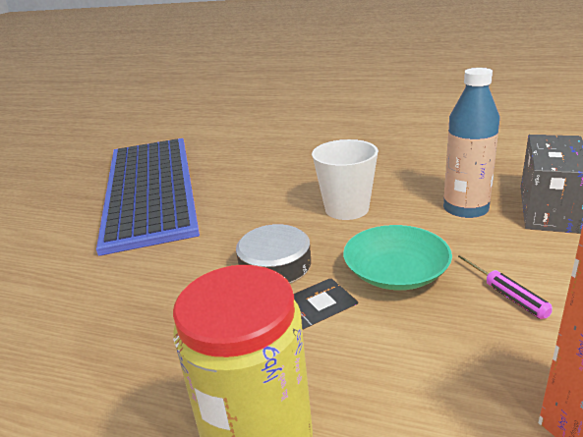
[INFO] depth difference (point (172, 172) farther than the box at (555, 183)): 25.1 cm
[INFO] the can at (276, 250) observed depth: 56.8 cm
[INFO] point (104, 298) z-depth: 57.9 cm
